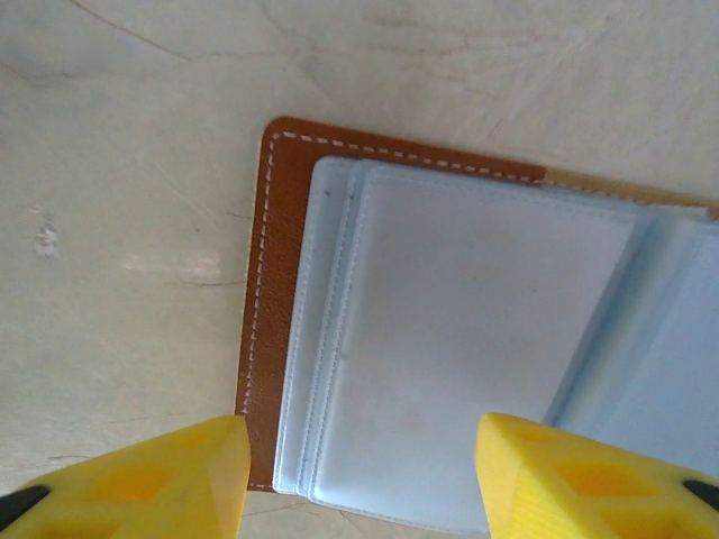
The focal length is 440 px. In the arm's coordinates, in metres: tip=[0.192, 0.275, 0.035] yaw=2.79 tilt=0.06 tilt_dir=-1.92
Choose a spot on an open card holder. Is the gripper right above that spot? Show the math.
Open card holder: pixel (270, 281)
Going straight down, the gripper lands at: (360, 380)
Error right in the image: about -0.020 m
Error up in the image: about 0.026 m
Image right, in the arm's axes = (cos(yaw), sin(yaw)) = (cos(2.79), sin(2.79)) = (-0.939, 0.344)
Image up, in the arm's axes = (-sin(yaw), cos(yaw)) = (-0.344, -0.939)
Move = error right * image right + error up * image up = -0.020 * (-0.939, 0.344) + 0.026 * (-0.344, -0.939) = (0.010, -0.031) m
Target = tip + move = (0.192, 0.275) + (0.010, -0.031) = (0.202, 0.244) m
Length of the move = sqrt(0.010^2 + (-0.031)^2) = 0.033 m
Lined up (within 0.02 m)? 0.033 >= 0.02, so no
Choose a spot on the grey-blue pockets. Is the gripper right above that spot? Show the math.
Grey-blue pockets: pixel (472, 337)
Going straight down, the gripper lands at: (360, 380)
Error right in the image: about 0.027 m
Error up in the image: about 0.012 m
Image right, in the arm's axes = (cos(yaw), sin(yaw)) = (cos(2.79), sin(2.79)) = (-0.939, 0.344)
Image up, in the arm's axes = (-sin(yaw), cos(yaw)) = (-0.344, -0.939)
Move = error right * image right + error up * image up = 0.027 * (-0.939, 0.344) + 0.012 * (-0.344, -0.939) = (-0.029, -0.002) m
Target = tip + move = (0.192, 0.275) + (-0.029, -0.002) = (0.163, 0.273) m
Length of the move = sqrt((-0.029)^2 + (-0.002)^2) = 0.029 m
Lined up (within 0.02 m)? 0.029 >= 0.02, so no
